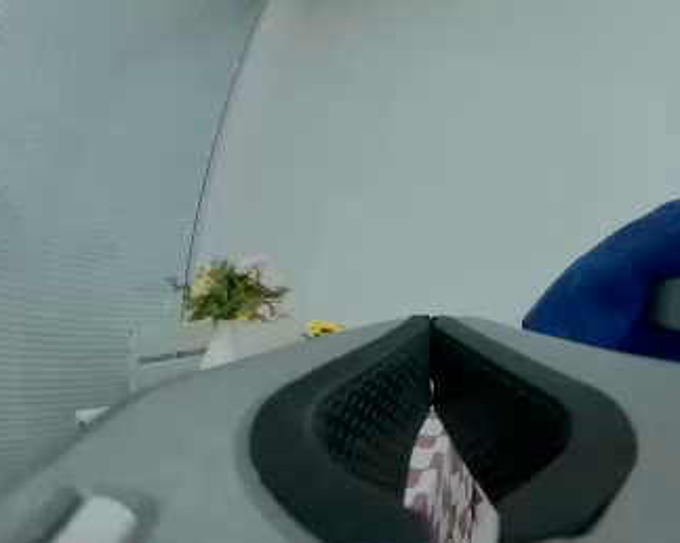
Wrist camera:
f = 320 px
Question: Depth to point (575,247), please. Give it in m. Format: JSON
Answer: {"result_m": 0.805}

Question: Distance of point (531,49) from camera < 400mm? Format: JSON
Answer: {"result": false}

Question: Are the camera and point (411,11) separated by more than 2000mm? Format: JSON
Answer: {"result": false}

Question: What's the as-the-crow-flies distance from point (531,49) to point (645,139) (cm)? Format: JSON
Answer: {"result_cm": 55.6}

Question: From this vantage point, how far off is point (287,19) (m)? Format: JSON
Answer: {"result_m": 1.391}

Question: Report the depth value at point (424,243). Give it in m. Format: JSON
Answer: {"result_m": 1.048}

